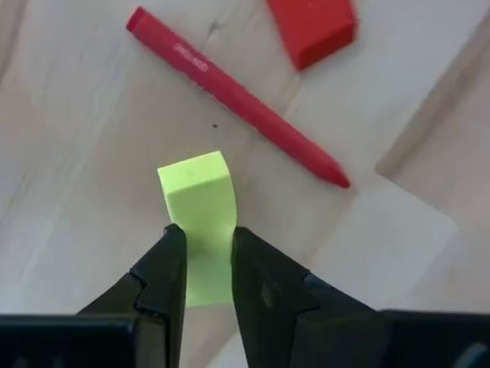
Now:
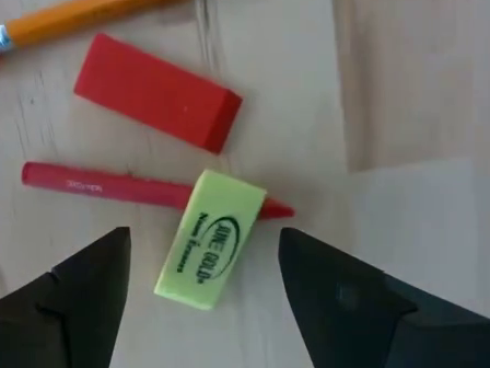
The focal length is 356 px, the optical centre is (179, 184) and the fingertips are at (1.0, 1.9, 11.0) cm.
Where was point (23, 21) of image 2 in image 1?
out of view
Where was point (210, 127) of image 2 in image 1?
[313, 42]
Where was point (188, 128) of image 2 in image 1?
[296, 27]
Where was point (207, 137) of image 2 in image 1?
[304, 49]
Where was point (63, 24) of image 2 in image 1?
out of view
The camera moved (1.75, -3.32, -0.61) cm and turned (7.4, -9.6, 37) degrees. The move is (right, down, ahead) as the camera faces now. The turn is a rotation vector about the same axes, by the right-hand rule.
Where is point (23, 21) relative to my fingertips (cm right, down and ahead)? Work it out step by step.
Same point in image 1: out of view, so can't triangulate
Depth ≈ 10.5 cm
Right of the camera = (x - centre x) · depth / focal length = (23 - 179) · 10.5 / 356 = -4.6 cm
Down from the camera = (y - centre y) · depth / focal length = (21 - 184) · 10.5 / 356 = -4.8 cm
Offset = (right, down, depth) - fingertips = (-4.6, -4.8, 10.5) - (1.0, 1.9, 11.0) = (-5.6, -6.7, -0.5) cm
Between the fingers? no
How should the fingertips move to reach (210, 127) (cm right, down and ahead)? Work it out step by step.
Same point in image 1: (313, 42)
Lens distortion: small
Corrected for the turn = (313, 42) rotated by (-7.4, 9.6, -37) degrees = (270, 15)
Parallax in y = 15 - 127 = -112 px
Pixels from centre = 15 - 184 = -169 px
Depth = (focal length · move down - pixels from centre · move ahead) / parallax = (356 · (-3.32) - (-169) · (-0.61)) / (-112) = (-1181.92 - 103.09) / (-112) = -1285.01 / (-112) = 11.5 cm
Right of the camera = (x - centre x) · depth / focal length = (210 - 179) · 11.5 / 356 = 1.0 cm
Down from the camera = (y - centre y) · depth / focal length = (127 - 184) · 11.5 / 356 = -1.8 cm
Offset = (right, down, depth) - fingertips = (1.0, -1.8, 11.5) - (1.0, 1.9, 11.0) = (0.0, -3.7, 0.5) cm
Between the fingers? no
